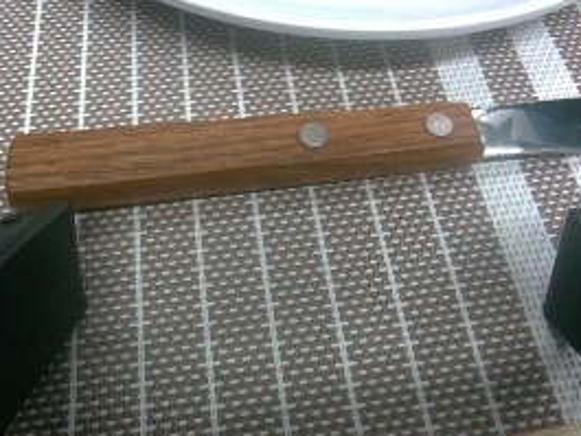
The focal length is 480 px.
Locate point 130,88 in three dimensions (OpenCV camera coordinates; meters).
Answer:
(-0.040, -0.032, 0.115)

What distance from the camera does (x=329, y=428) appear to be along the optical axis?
0.087 meters

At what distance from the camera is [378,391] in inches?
3.55

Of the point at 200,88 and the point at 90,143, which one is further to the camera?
the point at 200,88

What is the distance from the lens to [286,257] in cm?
10.0

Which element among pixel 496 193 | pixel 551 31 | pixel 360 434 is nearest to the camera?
pixel 360 434

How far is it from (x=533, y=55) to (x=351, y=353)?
0.092 meters

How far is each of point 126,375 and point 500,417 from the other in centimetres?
7.0

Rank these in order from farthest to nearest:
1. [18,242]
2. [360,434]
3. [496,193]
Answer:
[496,193]
[360,434]
[18,242]

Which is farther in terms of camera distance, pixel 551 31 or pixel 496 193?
pixel 551 31

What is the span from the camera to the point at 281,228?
0.102 meters

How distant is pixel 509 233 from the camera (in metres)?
0.104

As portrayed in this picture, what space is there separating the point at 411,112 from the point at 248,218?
0.137 feet

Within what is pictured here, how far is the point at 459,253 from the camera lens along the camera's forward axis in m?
0.102

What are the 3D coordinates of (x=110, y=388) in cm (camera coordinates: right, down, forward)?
(-3.4, 3.2, 8.8)

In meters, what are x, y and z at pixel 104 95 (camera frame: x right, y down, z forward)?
(-0.046, -0.030, 0.114)

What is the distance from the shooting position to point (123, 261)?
0.097 meters

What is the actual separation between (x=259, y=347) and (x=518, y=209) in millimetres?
64

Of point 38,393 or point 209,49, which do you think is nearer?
point 38,393

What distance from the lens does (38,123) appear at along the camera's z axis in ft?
0.359

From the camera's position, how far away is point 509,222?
106mm

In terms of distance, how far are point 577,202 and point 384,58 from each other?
0.186 ft
